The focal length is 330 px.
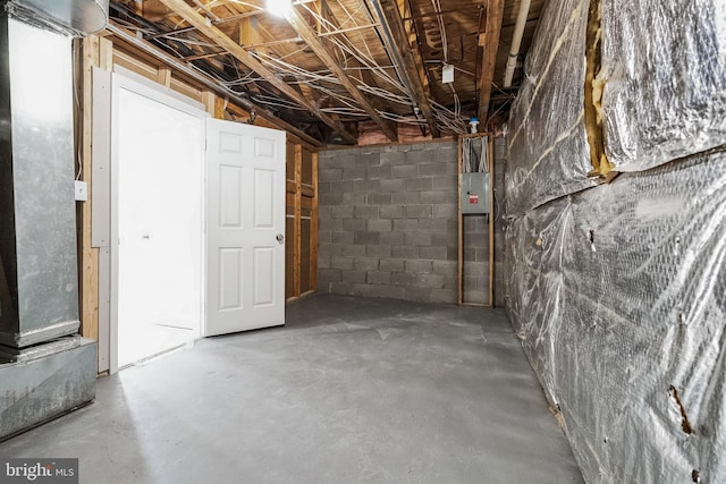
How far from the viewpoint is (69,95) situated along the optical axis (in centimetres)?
172

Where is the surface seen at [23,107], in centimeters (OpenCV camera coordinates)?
(-159, -63, 154)

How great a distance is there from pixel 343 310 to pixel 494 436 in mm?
2540

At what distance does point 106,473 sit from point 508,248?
3507 millimetres

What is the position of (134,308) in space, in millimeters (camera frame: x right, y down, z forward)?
(-2412, 706, 3480)

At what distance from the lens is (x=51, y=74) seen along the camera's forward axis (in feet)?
5.41

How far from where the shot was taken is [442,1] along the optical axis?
228cm

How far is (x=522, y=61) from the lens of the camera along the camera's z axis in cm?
294

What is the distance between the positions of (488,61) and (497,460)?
8.37ft

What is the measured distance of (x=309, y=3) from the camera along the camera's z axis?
228 cm

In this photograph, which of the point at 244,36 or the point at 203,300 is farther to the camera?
the point at 203,300

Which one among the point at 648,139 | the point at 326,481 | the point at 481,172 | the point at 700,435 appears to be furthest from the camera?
the point at 481,172

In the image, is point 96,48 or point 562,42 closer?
point 562,42

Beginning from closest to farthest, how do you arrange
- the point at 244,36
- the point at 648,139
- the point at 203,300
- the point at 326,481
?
1. the point at 648,139
2. the point at 326,481
3. the point at 244,36
4. the point at 203,300

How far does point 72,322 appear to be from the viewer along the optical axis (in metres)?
1.72

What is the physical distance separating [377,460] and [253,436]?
58cm

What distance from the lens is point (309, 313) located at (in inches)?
148

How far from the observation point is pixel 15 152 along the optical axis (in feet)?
4.98

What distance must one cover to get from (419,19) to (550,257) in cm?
196

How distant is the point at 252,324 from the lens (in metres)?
3.11

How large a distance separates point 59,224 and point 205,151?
4.61 feet

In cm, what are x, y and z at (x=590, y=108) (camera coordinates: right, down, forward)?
(80, -47, 117)

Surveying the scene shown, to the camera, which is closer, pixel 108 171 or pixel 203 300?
pixel 108 171
